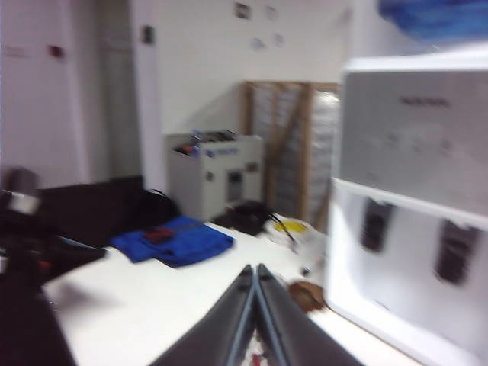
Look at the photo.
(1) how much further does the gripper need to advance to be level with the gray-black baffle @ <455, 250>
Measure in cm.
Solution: 25.1
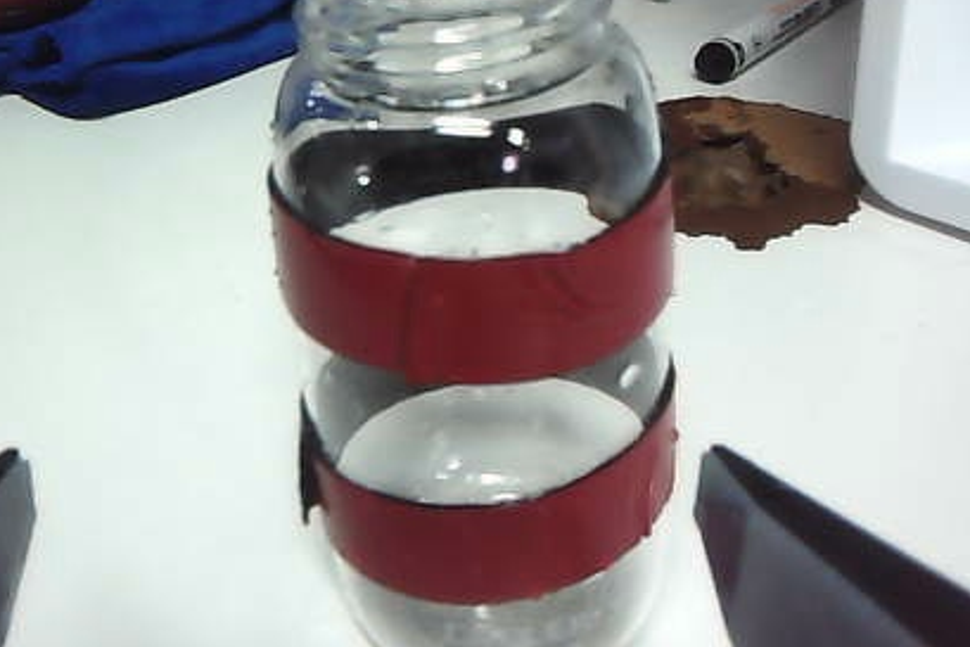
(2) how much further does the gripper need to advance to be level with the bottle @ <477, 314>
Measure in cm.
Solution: 5.2
